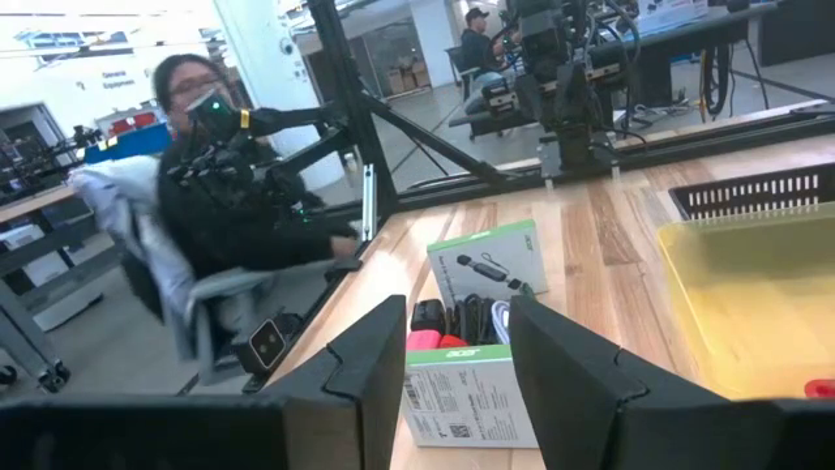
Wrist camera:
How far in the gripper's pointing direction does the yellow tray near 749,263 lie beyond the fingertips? 25.4 cm
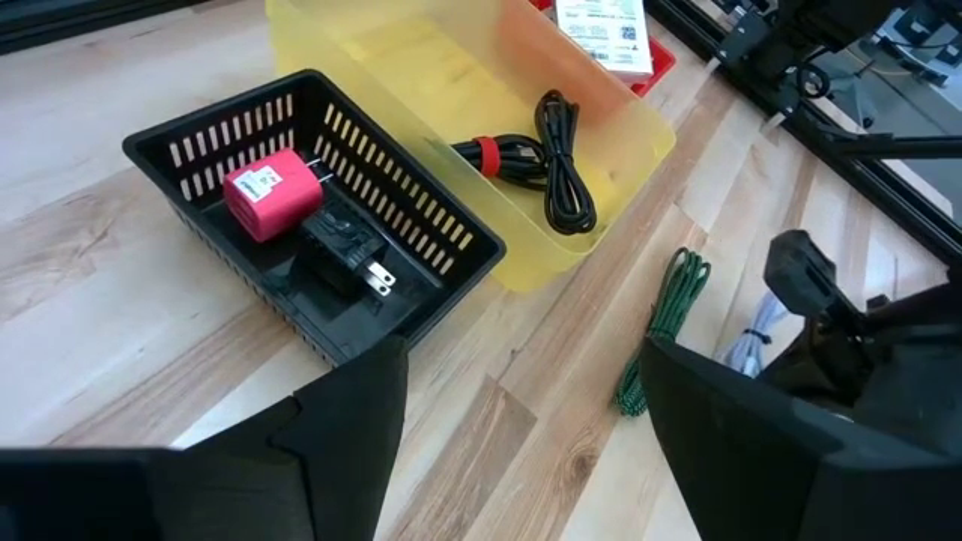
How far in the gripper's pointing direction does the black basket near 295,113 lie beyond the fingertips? 20.1 cm
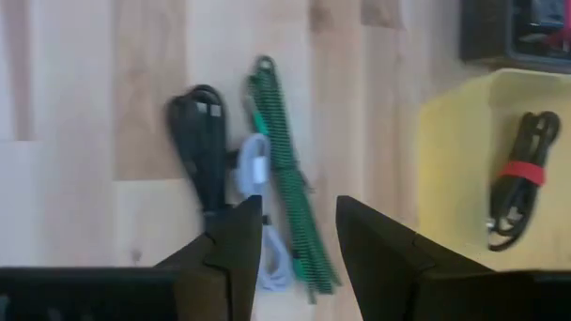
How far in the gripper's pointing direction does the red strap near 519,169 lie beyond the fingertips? 13.3 cm
